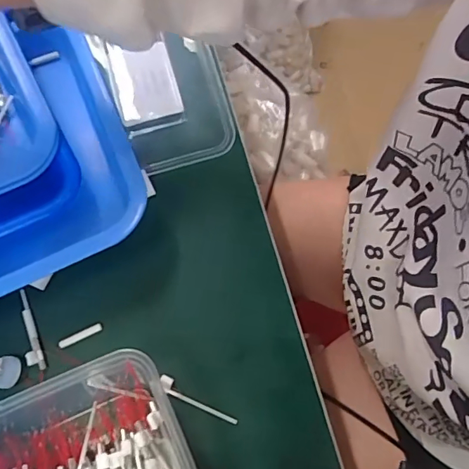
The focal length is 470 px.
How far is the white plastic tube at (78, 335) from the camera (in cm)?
33.1
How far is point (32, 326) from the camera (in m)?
0.330
